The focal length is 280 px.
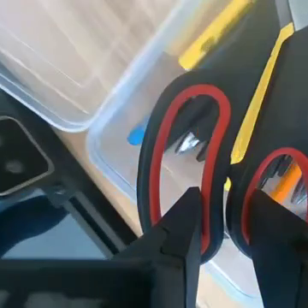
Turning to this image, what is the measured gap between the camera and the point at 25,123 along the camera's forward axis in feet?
0.594

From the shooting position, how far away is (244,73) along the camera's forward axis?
86mm

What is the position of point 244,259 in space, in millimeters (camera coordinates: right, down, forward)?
(59, 69, 173)

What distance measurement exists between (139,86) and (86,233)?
108 millimetres

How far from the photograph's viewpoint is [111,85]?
0.555 ft

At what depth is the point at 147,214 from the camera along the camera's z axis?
9.6cm

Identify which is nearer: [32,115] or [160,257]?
[160,257]

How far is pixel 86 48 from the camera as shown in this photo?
0.168 metres

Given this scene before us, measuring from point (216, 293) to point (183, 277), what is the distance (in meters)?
0.148

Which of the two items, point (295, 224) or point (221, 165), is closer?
point (295, 224)

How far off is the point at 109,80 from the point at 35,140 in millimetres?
58

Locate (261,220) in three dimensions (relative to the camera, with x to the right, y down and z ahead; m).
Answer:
(0.032, 0.020, 0.077)

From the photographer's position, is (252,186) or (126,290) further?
(252,186)

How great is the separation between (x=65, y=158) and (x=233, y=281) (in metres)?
0.138

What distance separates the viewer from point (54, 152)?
18.5 cm

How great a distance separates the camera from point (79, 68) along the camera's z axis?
173mm

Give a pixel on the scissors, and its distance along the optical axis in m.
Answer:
[234, 163], 0.093 m

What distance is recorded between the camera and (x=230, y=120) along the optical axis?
0.087m
